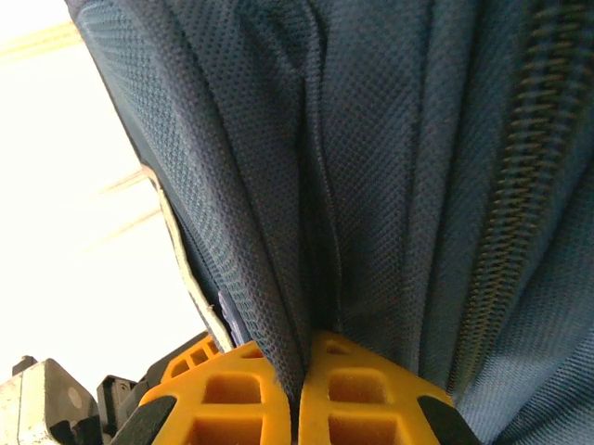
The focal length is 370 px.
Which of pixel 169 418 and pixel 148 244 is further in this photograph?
pixel 148 244

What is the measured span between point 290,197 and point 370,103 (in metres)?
0.021

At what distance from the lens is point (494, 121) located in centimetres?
5.9

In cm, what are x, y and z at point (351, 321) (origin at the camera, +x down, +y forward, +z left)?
(2.4, 8.7, -1.3)

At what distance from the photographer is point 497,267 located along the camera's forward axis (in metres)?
0.074

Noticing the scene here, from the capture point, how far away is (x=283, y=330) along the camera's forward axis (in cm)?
6.7

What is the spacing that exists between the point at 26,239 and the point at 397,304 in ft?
2.069

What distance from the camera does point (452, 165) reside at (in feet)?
0.209

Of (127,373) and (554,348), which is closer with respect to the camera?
(554,348)

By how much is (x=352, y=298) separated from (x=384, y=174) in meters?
0.031

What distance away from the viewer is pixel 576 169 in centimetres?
6.4

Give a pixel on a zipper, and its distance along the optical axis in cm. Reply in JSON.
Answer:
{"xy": [506, 232], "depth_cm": 7.0}

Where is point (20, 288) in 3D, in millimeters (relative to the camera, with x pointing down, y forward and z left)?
(105, 556, 420)

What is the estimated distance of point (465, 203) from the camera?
67mm

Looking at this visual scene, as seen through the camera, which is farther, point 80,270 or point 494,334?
point 80,270

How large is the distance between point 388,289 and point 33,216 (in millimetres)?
621

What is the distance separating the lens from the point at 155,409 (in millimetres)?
59

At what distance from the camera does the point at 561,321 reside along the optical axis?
0.262 ft
